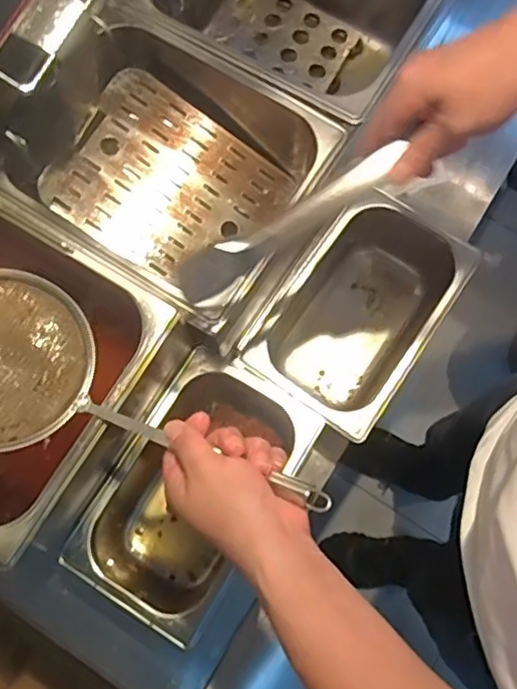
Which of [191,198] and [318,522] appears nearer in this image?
[191,198]

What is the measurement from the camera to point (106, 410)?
0.53 metres

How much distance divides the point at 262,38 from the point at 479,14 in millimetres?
471

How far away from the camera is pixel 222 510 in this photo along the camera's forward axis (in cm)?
40.9

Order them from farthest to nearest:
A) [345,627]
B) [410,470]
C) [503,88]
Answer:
[410,470] > [503,88] > [345,627]

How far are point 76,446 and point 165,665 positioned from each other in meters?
0.31

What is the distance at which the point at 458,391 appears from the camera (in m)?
1.51

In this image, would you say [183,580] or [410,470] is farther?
[410,470]

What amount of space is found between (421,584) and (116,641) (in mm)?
880

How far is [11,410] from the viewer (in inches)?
21.11

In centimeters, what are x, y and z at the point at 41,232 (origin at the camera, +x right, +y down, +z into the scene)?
(-20.3, -10.5, 57.5)

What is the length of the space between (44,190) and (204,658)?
0.56 m

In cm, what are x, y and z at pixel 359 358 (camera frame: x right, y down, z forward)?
(13.0, 1.8, 79.9)

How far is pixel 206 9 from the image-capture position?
2.981ft

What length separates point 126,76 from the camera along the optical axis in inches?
29.14

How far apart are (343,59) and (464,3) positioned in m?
0.36

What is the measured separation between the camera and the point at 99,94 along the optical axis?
719mm

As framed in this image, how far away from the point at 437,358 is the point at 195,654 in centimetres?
114.9

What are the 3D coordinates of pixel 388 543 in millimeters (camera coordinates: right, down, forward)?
(297, 454, 1420)

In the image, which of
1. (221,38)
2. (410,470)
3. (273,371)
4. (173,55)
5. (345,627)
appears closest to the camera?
(345,627)

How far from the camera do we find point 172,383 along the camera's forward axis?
66.6 centimetres

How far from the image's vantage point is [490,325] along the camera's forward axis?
5.291 feet

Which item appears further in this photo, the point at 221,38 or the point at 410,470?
the point at 410,470
